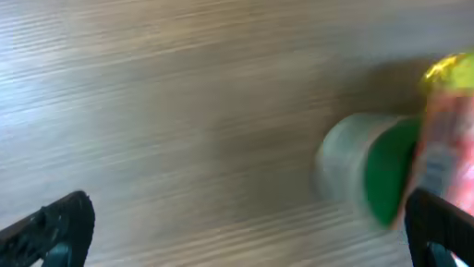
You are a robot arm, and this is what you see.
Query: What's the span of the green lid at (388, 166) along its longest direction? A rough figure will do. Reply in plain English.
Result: About 2in, I think.
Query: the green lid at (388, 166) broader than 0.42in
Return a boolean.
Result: true
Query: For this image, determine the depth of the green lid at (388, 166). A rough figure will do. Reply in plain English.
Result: About 6in from the camera.
